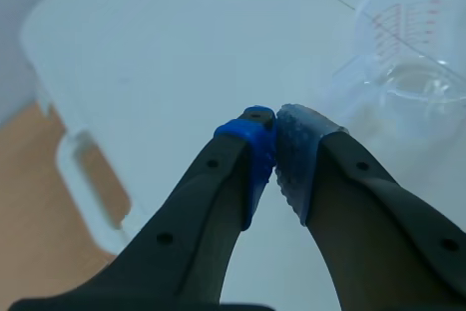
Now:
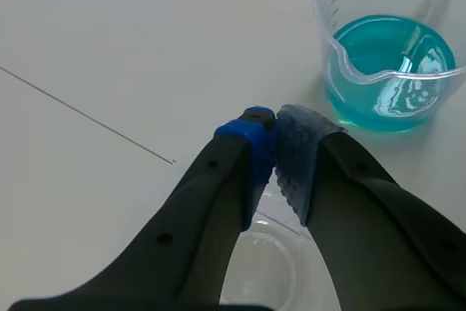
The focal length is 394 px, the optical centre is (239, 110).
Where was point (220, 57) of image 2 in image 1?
out of view
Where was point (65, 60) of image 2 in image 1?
out of view
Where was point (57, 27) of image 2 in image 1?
out of view
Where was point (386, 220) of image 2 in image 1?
on the gripper
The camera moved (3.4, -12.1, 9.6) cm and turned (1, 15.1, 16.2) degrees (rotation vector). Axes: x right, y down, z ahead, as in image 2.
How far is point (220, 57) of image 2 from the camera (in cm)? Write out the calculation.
Same point in image 1: out of view, so can't triangulate
Depth: about 30.6 cm
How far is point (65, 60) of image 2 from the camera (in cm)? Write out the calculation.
Same point in image 1: out of view, so can't triangulate
Depth: about 32.8 cm
